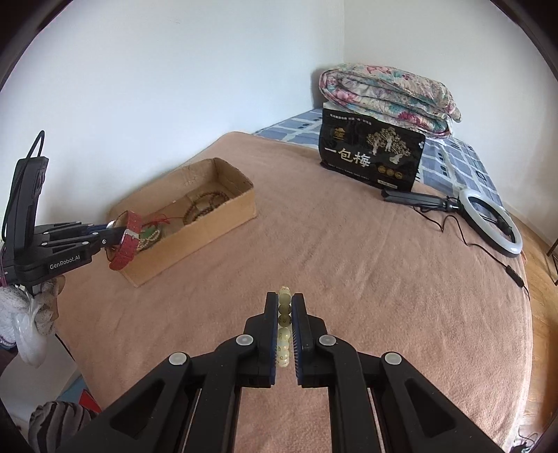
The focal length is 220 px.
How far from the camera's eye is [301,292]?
0.28 meters

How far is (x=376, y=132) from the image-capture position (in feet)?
1.23

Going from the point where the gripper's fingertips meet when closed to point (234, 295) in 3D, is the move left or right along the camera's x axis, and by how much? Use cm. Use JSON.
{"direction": "left", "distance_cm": 6.3}

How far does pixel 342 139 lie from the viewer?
430 millimetres

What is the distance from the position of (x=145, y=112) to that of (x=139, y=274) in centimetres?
40.5

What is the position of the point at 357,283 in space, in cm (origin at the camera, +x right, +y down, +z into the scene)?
(10.9, 5.9, 28.5)

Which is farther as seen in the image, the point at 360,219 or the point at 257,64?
the point at 257,64

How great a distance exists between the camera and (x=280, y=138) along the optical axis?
67.9 cm

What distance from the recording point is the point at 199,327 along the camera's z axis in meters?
0.25

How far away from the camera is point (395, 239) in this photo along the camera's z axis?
338 mm

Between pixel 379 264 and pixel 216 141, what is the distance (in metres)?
0.59

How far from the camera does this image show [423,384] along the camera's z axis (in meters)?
0.04

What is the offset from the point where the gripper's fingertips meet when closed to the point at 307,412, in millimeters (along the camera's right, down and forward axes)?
(28, 146, 45)

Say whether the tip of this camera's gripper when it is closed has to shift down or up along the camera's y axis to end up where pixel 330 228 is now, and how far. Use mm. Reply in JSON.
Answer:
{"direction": "up", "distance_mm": 59}

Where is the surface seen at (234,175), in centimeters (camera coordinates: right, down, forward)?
(-8.8, -12.7, 38.8)

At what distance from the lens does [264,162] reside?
1.707 ft

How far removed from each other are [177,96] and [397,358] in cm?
65.3

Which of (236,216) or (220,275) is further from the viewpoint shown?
(236,216)

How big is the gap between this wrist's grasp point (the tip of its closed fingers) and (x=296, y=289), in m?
0.15

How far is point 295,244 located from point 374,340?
0.607 ft

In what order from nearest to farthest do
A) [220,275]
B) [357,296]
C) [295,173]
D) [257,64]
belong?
[357,296] → [220,275] → [295,173] → [257,64]

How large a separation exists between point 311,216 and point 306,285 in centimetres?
14.2

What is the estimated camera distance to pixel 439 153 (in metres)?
0.69

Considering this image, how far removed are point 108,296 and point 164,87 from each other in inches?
19.76

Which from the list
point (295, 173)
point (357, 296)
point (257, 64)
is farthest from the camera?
point (257, 64)

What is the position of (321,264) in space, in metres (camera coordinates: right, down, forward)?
(0.060, 0.034, 0.308)

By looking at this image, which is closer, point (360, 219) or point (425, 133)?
point (360, 219)
